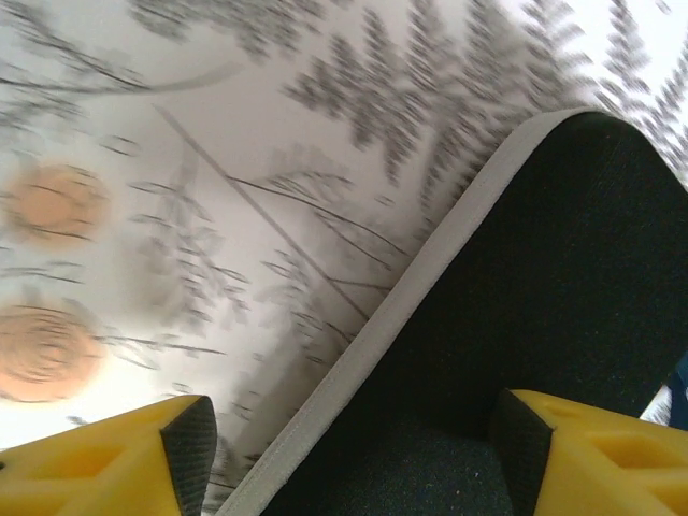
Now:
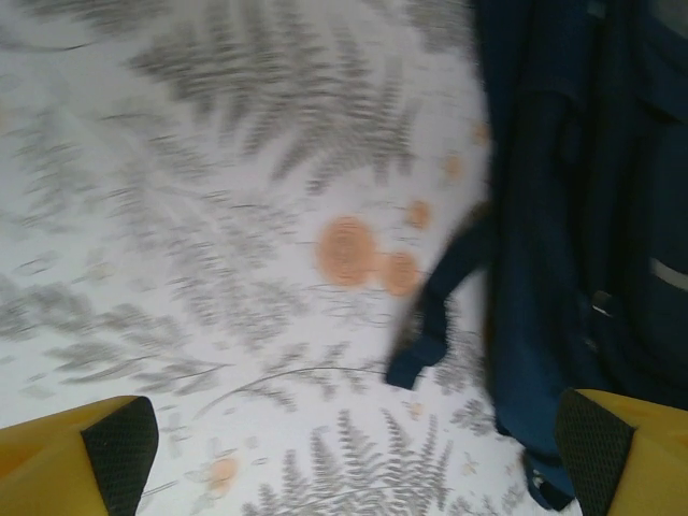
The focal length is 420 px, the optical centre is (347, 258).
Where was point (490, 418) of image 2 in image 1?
out of view
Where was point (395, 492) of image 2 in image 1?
out of view
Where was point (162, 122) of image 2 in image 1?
[335, 180]
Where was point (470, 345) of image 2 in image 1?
out of view
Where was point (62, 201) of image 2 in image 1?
[199, 312]
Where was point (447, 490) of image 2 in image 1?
out of view
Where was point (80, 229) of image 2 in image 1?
[221, 348]
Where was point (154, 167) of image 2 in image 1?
[321, 251]
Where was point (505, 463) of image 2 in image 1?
out of view
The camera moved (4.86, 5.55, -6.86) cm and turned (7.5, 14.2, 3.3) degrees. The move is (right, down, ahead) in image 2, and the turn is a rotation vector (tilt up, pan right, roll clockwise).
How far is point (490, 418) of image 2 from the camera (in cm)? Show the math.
In image 1: out of view, so can't triangulate
Depth ≈ 31.1 cm
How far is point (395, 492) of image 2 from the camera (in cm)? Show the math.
In image 1: out of view, so can't triangulate
Depth ≈ 26.7 cm
